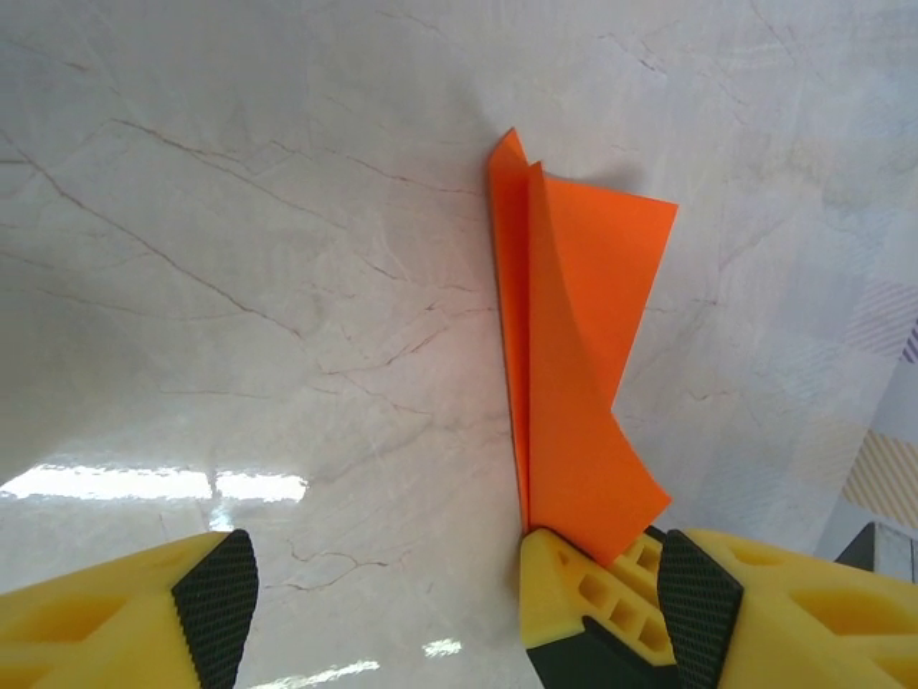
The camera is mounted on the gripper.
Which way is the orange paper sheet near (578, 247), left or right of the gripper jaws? Right.
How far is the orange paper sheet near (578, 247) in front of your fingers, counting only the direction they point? 11.4 cm.
